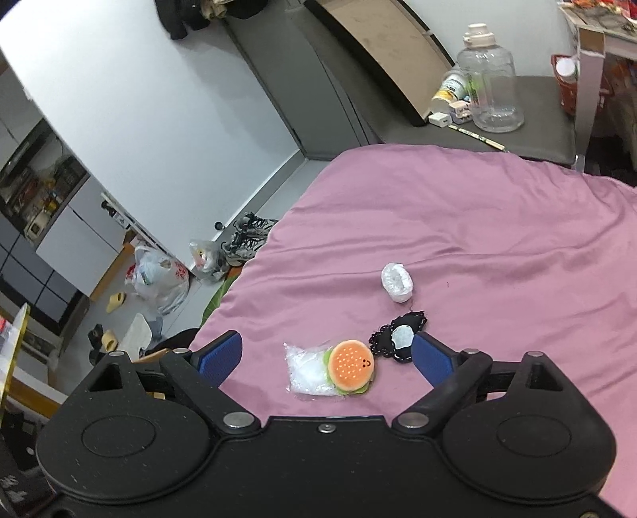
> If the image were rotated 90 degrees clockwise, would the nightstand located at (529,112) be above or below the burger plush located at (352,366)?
below
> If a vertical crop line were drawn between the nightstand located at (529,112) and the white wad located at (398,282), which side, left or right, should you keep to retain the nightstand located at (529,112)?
right
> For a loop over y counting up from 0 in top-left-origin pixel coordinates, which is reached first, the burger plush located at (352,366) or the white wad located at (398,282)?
the white wad
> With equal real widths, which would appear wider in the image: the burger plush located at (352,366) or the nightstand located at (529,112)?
the burger plush
